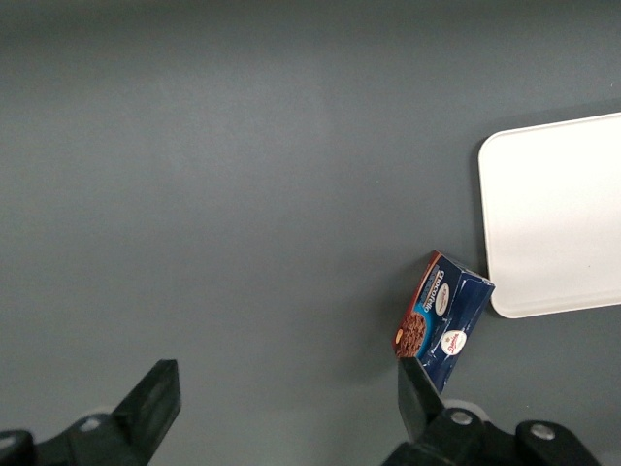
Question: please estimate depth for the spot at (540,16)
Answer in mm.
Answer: The depth is 488 mm.

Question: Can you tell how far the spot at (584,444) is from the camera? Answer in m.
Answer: Maybe 0.596 m.

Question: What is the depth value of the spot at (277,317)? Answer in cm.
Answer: Around 57.0 cm.

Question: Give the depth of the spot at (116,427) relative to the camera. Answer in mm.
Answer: The camera is 104 mm from the spot at (116,427).

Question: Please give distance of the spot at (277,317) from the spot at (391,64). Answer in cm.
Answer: Looks like 39.2 cm.

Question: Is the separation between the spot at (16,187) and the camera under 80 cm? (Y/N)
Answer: Y

